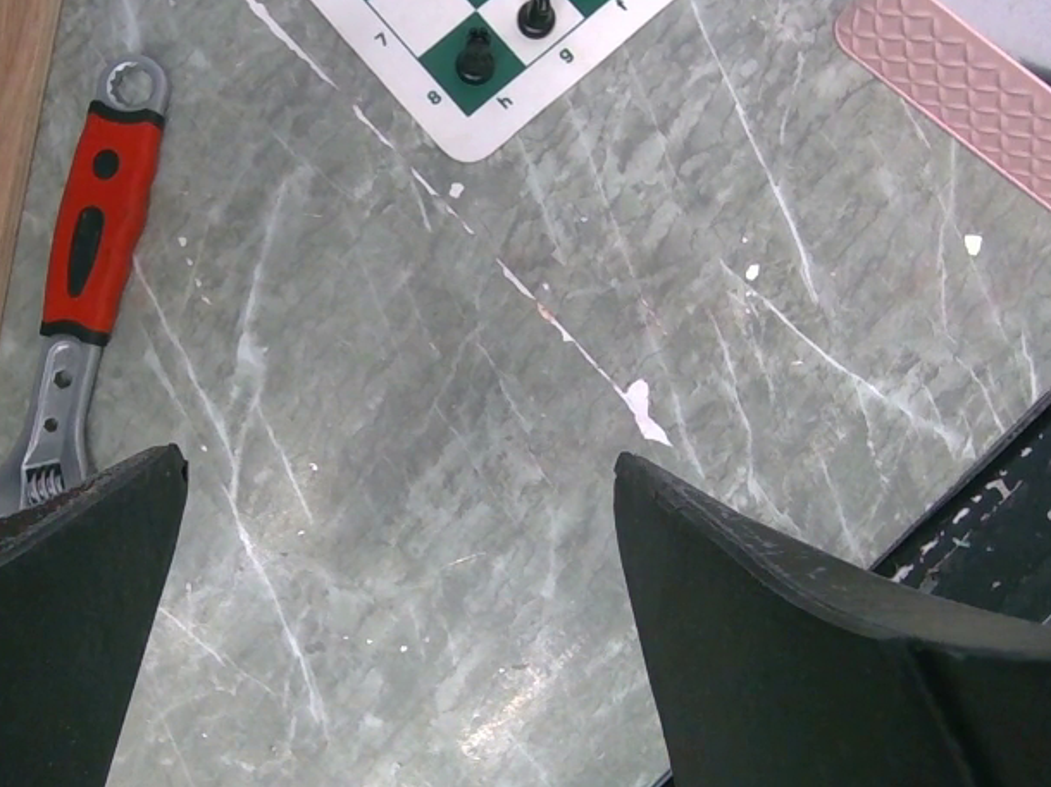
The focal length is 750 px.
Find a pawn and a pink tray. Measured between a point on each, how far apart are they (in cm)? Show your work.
Pawn: at (476, 59), depth ≈ 34.5 cm
Pink tray: at (1039, 140), depth ≈ 32.1 cm
Difference in the image plane ≈ 24.9 cm
Depth difference = 34.5 − 32.1 = 2.4 cm
Distance = √(difference in the image plane² + depth difference²) = √(24.9² + 2.4²) = 25.0 cm
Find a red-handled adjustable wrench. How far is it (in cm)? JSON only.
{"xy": [45, 467], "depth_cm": 32.3}
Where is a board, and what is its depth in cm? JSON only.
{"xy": [405, 7], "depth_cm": 35.1}
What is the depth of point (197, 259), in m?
0.34
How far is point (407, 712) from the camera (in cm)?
32.7
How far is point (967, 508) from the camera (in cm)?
33.7
